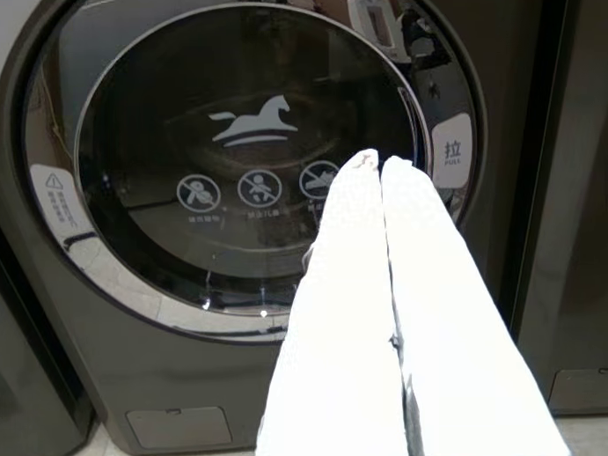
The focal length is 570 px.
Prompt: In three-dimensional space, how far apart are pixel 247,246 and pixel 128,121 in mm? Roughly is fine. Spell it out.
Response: two hundred twenty-one millimetres

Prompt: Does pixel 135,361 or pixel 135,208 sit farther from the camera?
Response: pixel 135,361

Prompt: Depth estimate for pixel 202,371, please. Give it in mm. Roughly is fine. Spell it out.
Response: nine hundred six millimetres

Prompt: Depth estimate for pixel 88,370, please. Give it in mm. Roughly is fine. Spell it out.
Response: nine hundred five millimetres

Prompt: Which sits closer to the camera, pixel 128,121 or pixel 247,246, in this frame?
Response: pixel 128,121

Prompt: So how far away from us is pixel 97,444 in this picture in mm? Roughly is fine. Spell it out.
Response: one thousand ninety-three millimetres

